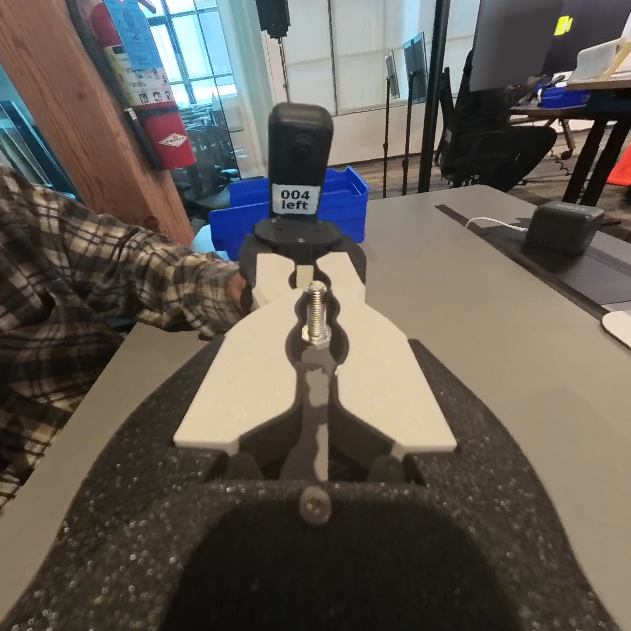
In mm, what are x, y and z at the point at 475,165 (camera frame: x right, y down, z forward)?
(1203, -1129, 2085)

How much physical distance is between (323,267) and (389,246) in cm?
35.7

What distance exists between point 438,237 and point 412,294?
20.1cm

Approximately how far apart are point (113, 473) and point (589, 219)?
56.1 centimetres

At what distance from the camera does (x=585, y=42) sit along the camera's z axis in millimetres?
3102

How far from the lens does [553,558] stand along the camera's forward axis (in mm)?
47

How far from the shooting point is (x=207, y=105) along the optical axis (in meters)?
3.893

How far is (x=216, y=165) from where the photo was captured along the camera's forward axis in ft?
9.157

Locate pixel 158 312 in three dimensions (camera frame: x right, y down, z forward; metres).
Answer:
(-0.231, -0.005, 0.417)

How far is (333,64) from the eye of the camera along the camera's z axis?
4.102m

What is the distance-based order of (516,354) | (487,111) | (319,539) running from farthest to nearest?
(487,111) > (516,354) > (319,539)

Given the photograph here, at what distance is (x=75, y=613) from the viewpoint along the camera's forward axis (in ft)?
0.126

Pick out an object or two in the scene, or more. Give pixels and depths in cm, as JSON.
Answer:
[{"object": "table", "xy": [452, 339], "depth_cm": 31.4}]

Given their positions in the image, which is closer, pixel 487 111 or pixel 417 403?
pixel 417 403

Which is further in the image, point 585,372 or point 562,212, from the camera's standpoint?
point 562,212

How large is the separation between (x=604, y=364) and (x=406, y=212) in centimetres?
48.1

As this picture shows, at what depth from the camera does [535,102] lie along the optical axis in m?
2.070

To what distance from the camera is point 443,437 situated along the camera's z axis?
0.065 metres
